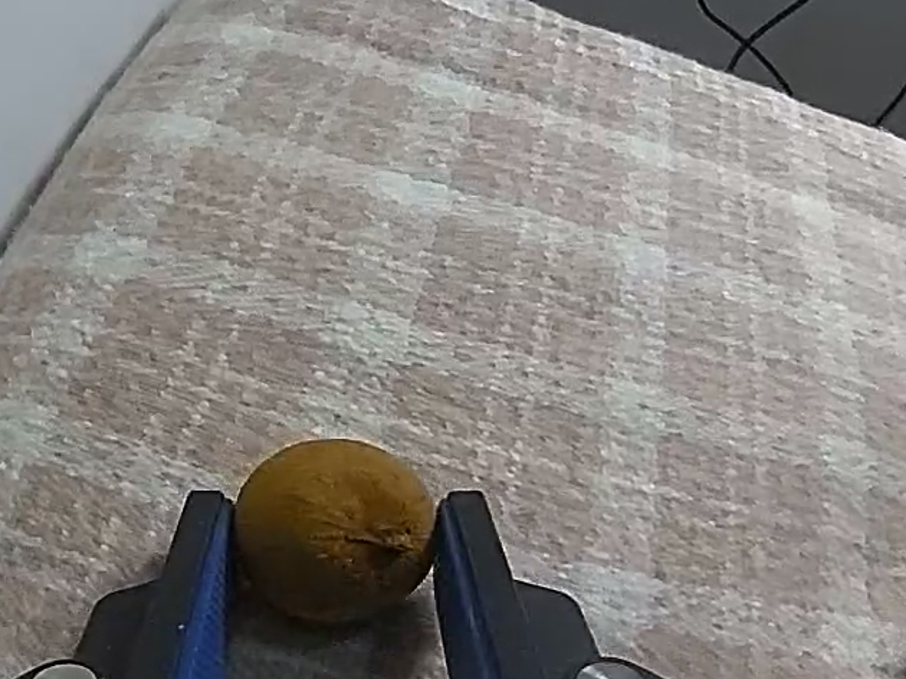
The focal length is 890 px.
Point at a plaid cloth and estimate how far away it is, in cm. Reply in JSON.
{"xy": [757, 368], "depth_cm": 16.5}
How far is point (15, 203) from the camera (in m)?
0.178
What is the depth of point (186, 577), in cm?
9.9
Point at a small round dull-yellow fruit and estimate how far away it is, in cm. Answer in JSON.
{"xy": [334, 525], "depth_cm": 10.9}
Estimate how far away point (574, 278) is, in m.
0.173
